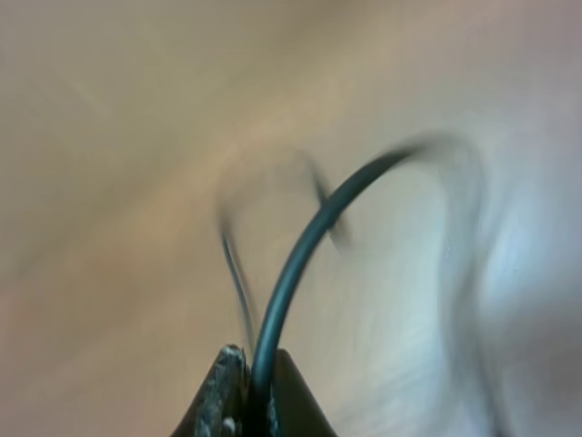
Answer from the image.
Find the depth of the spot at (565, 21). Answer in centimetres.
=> 28.7 centimeters, roughly.
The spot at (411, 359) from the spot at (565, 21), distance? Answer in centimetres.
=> Around 24.6 centimeters, point to point.
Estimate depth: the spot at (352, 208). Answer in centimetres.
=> Close to 33.1 centimeters.
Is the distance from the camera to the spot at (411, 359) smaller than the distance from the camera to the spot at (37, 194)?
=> yes
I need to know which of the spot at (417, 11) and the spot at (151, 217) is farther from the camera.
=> Farther: the spot at (151, 217)
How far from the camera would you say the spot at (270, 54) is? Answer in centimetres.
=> The spot at (270, 54) sits about 34.4 centimeters away.
